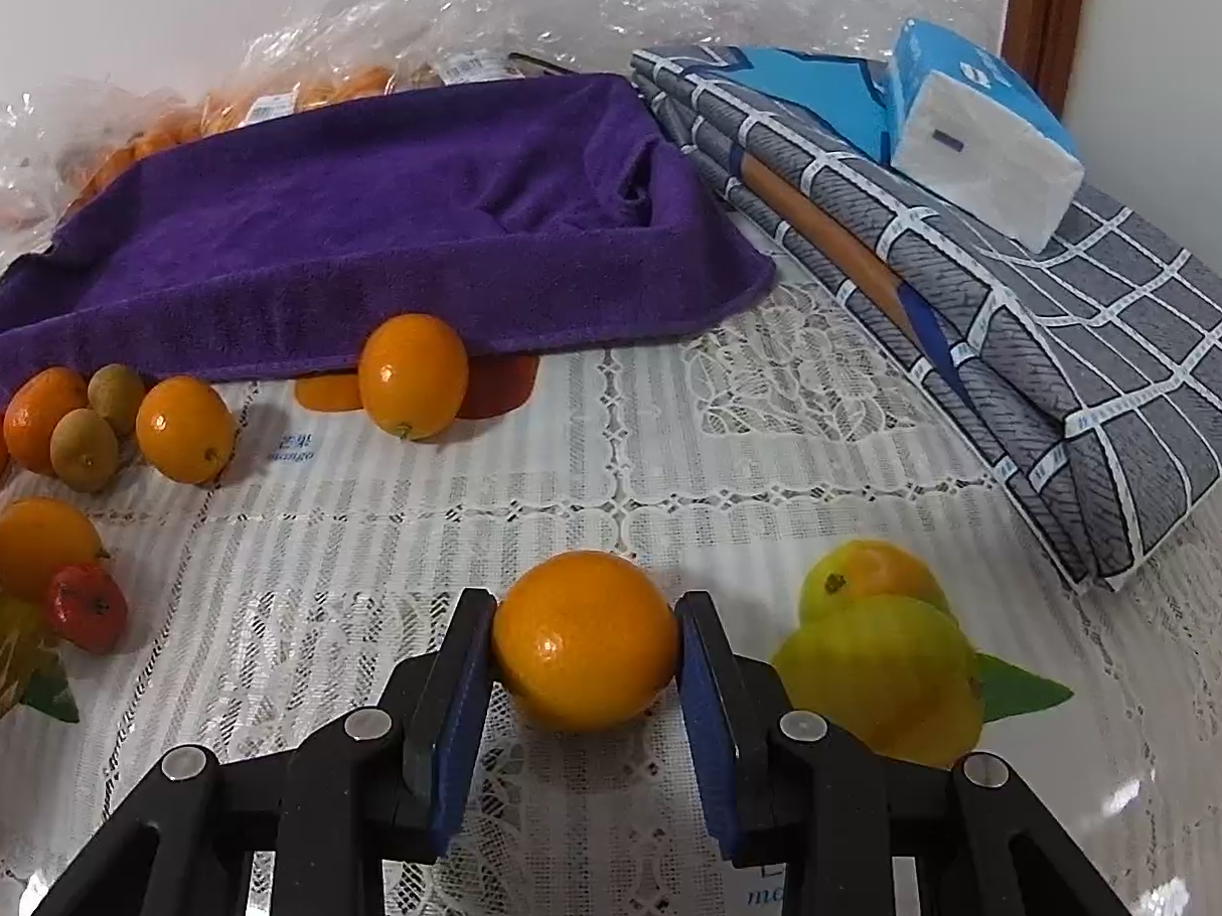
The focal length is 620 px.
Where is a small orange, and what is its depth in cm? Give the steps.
Pixel: (585, 639)
Edge pixels: (499, 669), (671, 612)
Apparent size = √((671 - 499)² + (669 - 612)²) = 181 px
Real size ≈ 3.1 cm
Depth = focal length × real size / apparent size = 620 × 3.1 / 181 = 10.6 cm
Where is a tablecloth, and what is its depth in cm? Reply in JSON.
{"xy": [558, 873], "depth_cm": 9.5}
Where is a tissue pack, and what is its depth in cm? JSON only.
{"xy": [982, 128], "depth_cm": 19.8}
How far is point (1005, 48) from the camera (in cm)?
39.3
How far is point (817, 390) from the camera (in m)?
0.18
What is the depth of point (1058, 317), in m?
0.17
